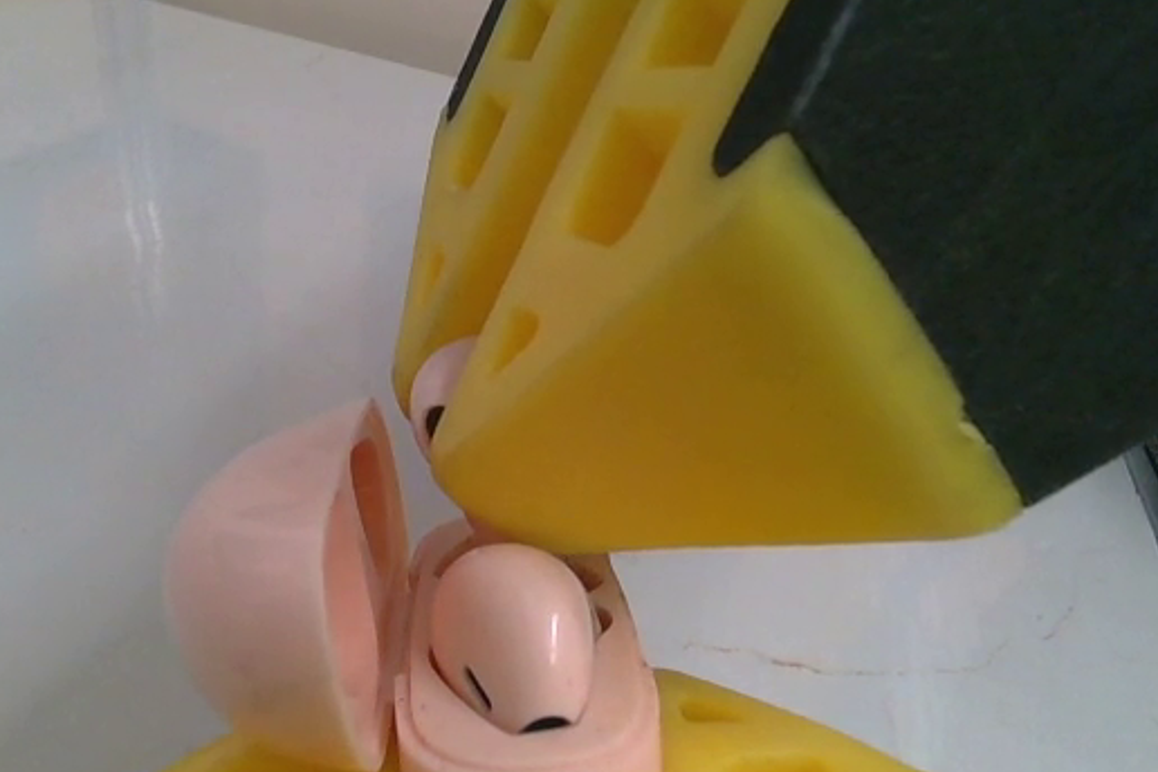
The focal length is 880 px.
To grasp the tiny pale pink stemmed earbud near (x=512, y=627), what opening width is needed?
1.3 centimeters.
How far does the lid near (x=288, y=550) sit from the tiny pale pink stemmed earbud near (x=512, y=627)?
1.7 centimeters.
